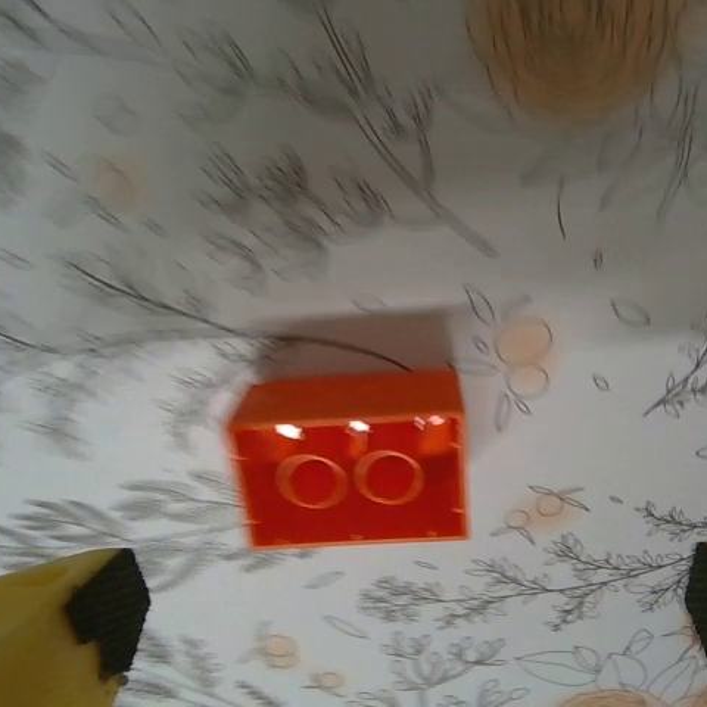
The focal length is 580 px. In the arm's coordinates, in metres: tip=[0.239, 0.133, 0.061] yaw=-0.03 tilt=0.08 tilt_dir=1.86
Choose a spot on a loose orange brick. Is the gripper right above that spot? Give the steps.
Loose orange brick: pixel (348, 476)
Where the gripper would land: (419, 472)
Error right in the picture: about -0.016 m
Error up in the picture: about -0.006 m
Picture right, in the arm's axes = (cos(yaw), sin(yaw)) = (cos(-0.03), sin(-0.03)) = (1.000, -0.030)
Picture up, in the arm's axes = (-sin(yaw), cos(yaw)) = (0.030, 1.000)
Move = error right * picture right + error up * picture up = -0.016 * (1.000, -0.030) + (-0.006) * (0.030, 1.000) = (-0.016, -0.006) m
Goal = tip + move = (0.239, 0.133) + (-0.016, -0.006) = (0.223, 0.127) m
Distance to move = sqrt((-0.016)^2 + (-0.006)^2) = 0.017 m
Lined up (within 0.02 m)? 0.017 < 0.02, so yes
